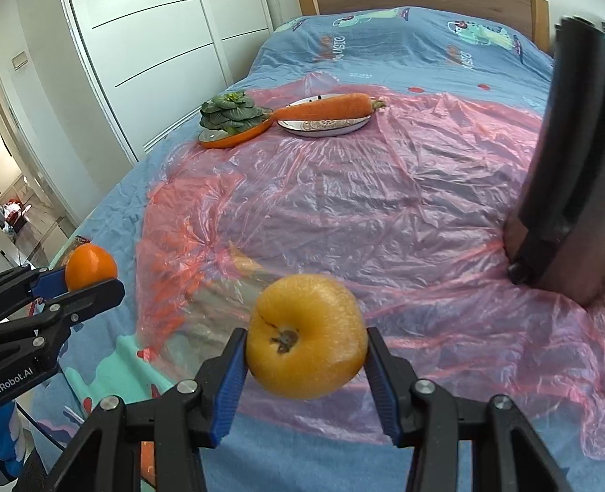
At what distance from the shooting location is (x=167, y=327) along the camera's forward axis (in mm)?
248

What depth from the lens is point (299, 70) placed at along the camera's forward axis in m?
0.889

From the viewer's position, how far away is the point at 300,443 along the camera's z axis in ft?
0.515

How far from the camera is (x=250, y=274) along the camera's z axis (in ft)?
0.900

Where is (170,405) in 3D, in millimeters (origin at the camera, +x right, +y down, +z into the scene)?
(-39, 46, 64)

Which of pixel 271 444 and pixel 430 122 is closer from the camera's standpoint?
pixel 271 444

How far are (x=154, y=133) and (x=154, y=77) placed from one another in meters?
0.257

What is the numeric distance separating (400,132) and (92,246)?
1.379 ft

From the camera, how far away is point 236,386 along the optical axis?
0.088 meters

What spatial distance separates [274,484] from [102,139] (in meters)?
1.243

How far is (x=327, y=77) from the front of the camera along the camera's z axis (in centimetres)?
59.0

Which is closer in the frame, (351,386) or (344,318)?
(344,318)

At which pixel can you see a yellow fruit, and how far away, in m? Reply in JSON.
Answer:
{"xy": [307, 336], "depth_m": 0.093}

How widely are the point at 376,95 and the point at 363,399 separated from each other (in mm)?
554

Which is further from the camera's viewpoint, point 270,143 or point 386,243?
point 270,143

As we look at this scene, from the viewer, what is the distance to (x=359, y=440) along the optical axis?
151 mm

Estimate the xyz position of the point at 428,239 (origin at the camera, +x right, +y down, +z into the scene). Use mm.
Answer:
(125, -8, 253)

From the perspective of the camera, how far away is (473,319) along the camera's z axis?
0.182 meters
